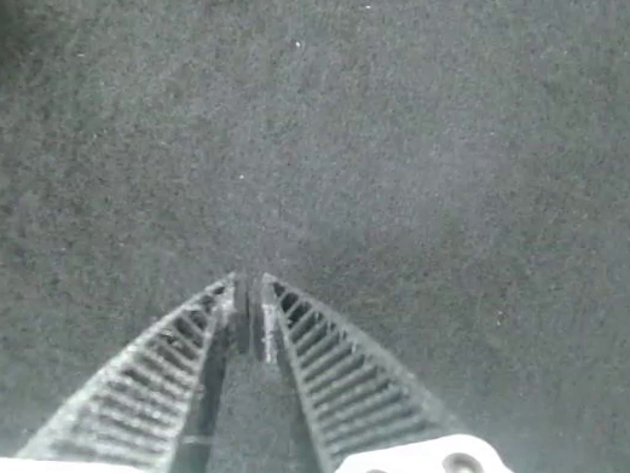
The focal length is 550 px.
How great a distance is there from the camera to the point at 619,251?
0.606 ft

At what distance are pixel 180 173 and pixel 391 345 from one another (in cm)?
8.2

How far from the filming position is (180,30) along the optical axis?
15.6 centimetres

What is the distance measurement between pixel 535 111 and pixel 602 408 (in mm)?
98

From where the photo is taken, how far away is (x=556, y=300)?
18.1 centimetres

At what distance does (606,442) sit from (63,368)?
171 mm

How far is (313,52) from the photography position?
6.44 inches

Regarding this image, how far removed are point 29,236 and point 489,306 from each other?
138mm

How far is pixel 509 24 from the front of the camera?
175 millimetres

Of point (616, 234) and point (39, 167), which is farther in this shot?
point (616, 234)

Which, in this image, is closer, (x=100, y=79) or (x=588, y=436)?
(x=100, y=79)

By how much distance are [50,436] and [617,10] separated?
0.657 ft

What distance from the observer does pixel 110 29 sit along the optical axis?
0.500 ft

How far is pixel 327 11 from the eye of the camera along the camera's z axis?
164mm

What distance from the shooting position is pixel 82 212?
15.3cm

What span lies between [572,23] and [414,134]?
65 mm

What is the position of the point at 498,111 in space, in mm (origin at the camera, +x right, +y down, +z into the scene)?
(58, -39, 176)

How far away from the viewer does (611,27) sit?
0.182 meters

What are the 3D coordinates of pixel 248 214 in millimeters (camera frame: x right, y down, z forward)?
(-20, -6, 161)

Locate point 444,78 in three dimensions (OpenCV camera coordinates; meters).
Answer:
(0.040, -0.049, 0.172)

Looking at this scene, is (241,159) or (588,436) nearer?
(241,159)
